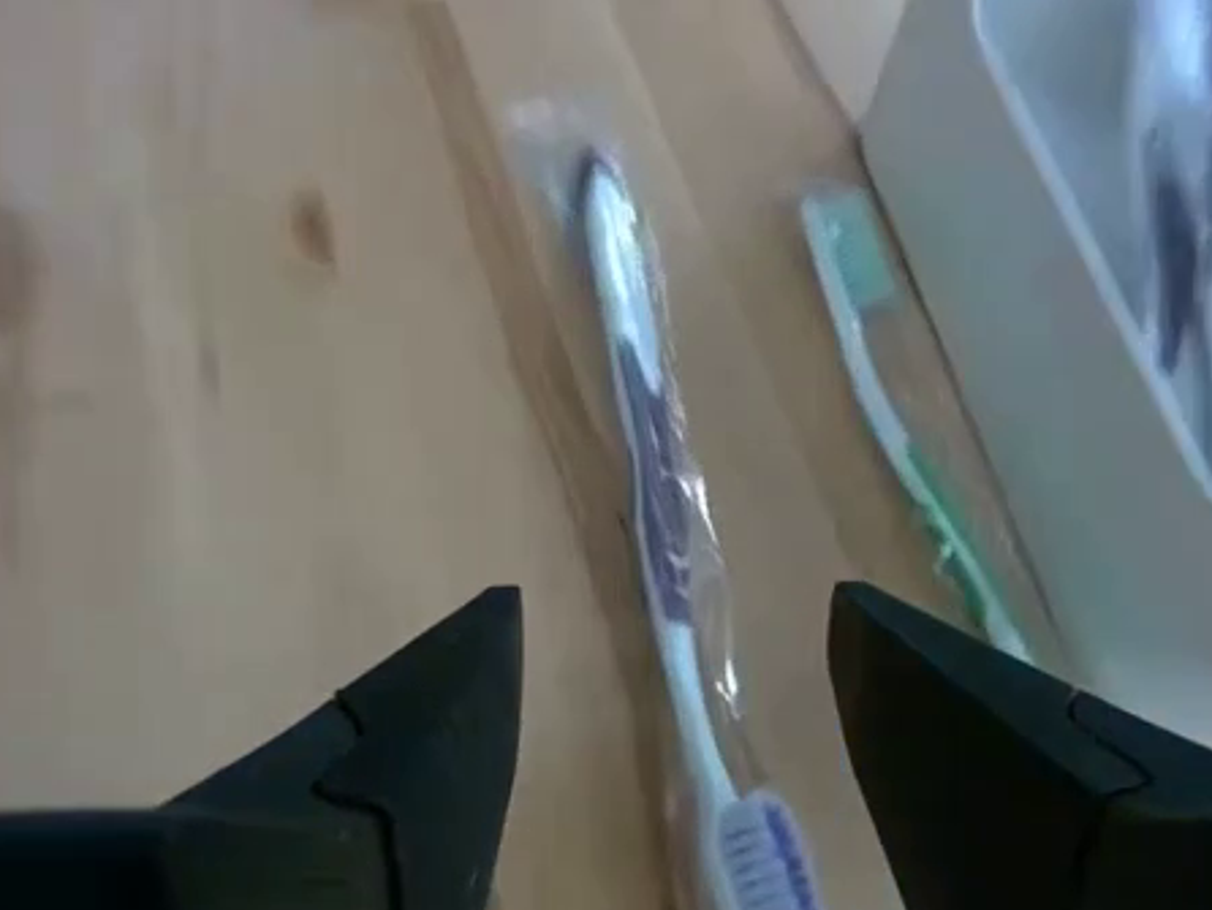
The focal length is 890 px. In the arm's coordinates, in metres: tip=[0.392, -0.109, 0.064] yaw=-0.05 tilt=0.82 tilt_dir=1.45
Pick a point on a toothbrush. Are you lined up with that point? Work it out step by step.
Toothbrush: pixel (754, 848)
Spot straight below the gripper: (641, 731)
Error right in the image ~ 0.018 m
Error up in the image ~ -0.022 m
Image right, in the arm's axes = (cos(yaw), sin(yaw)) = (cos(-0.05), sin(-0.05)) = (0.999, -0.050)
Image up, in the arm's axes = (-sin(yaw), cos(yaw)) = (0.050, 0.999)
Move = error right * image right + error up * image up = 0.018 * (0.999, -0.050) + (-0.022) * (0.050, 0.999) = (0.017, -0.023) m
New position = tip + move = (0.392, -0.109) + (0.017, -0.023) = (0.409, -0.132) m
Distance to move = sqrt(0.017**2 + (-0.023)**2) = 0.029 m
Lined up (within 0.02 m)? 0.029 >= 0.02, so no
